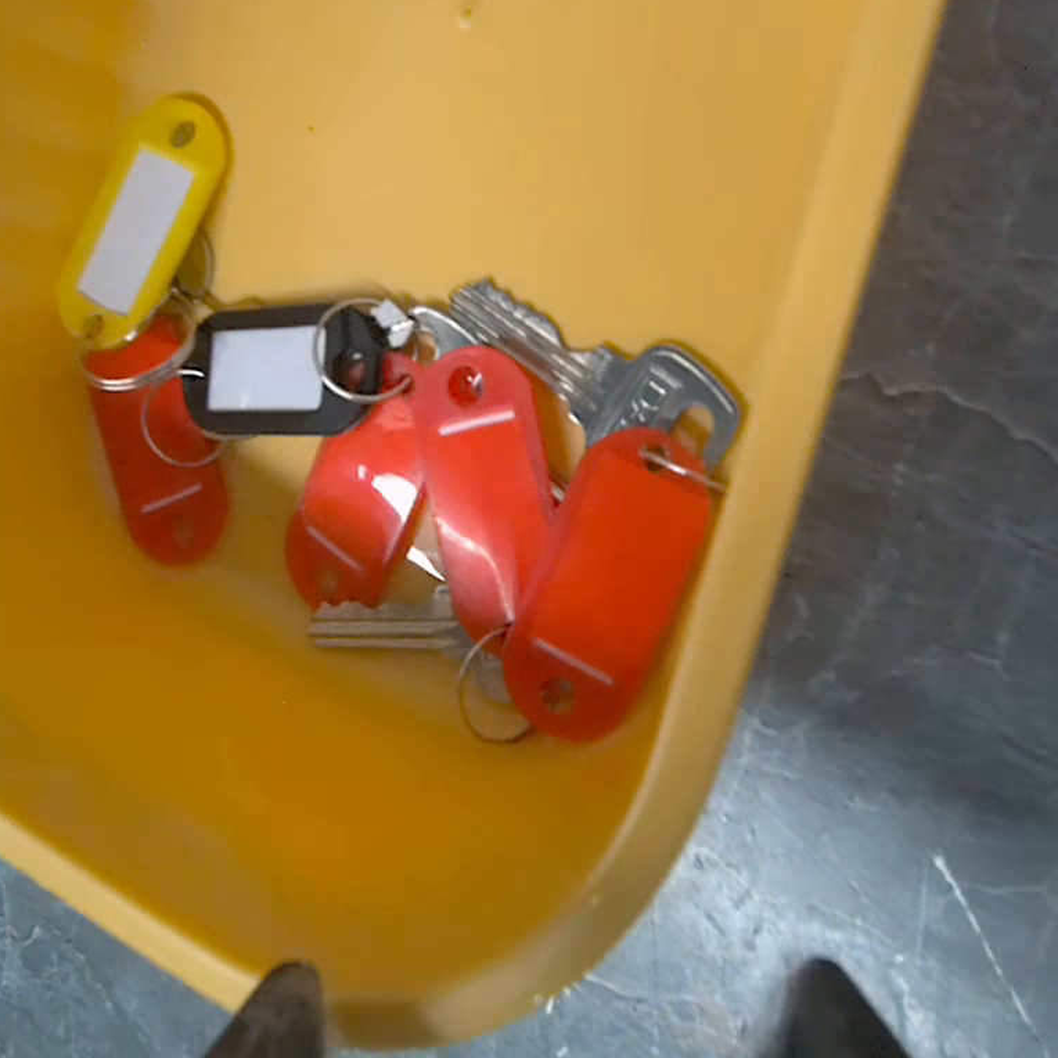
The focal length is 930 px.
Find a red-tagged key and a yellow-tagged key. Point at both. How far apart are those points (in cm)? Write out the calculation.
Red-tagged key: at (632, 519), depth ≈ 14.6 cm
Yellow-tagged key: at (171, 168), depth ≈ 17.9 cm
Difference in the image plane ≈ 10.5 cm
Depth difference = 17.9 − 14.6 = 3.3 cm
Distance = √(difference in the image plane² + depth difference²) = √(10.5² + 3.3²) = 11.0 cm
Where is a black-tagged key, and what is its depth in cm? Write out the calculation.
Location: (254, 387)
Edges: (285, 307), (287, 434)
Span in pixels = √((287 − 285)² + (434 − 307)²) = 127 px
Actual span ≈ 2.2 cm
Distance from the camera = focal length × actual span / span in pixels = 930 × 2.2 / 127 = 16.1 cm
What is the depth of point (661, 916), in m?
0.154
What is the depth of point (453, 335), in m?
0.161
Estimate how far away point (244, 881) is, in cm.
11.8
